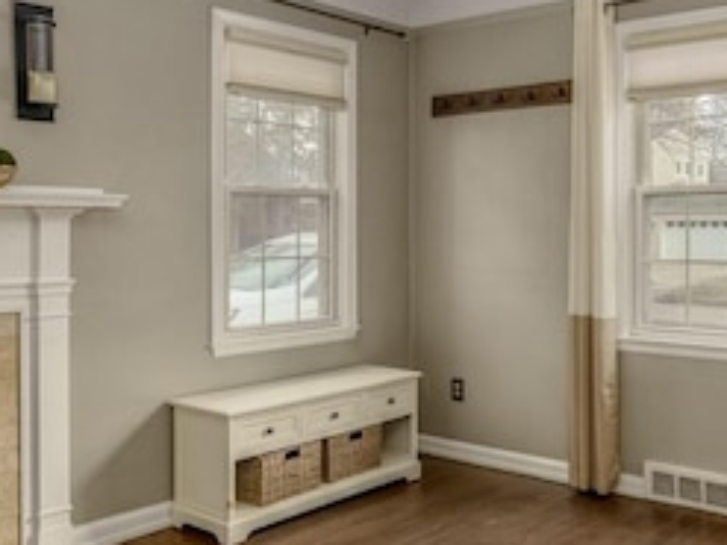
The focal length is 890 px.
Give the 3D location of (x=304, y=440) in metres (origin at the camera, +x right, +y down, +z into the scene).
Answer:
(-0.24, 0.74, 4.08)

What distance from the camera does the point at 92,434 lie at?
384 cm

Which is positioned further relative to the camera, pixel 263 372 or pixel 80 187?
pixel 263 372

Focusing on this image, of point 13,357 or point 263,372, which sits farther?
point 263,372

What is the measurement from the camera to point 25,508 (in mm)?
3622

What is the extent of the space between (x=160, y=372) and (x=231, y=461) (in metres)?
0.53

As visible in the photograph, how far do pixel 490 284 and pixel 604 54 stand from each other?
1.37m

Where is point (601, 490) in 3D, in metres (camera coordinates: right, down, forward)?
(1.15, 1.04, 4.16)

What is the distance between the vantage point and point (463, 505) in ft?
13.7

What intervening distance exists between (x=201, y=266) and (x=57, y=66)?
1.03 meters

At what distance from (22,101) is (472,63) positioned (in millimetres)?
2287

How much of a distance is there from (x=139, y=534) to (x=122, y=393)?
602mm

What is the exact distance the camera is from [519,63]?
4.56 m

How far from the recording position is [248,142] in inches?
173

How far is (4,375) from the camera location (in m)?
3.54

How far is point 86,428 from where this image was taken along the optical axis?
3823mm

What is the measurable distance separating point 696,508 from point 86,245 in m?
2.87

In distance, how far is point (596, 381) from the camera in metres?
4.17

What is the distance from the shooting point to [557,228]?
4.44m

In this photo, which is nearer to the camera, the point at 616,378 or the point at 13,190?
the point at 13,190

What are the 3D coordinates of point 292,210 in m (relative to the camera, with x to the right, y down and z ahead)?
(-0.33, -0.32, 4.60)
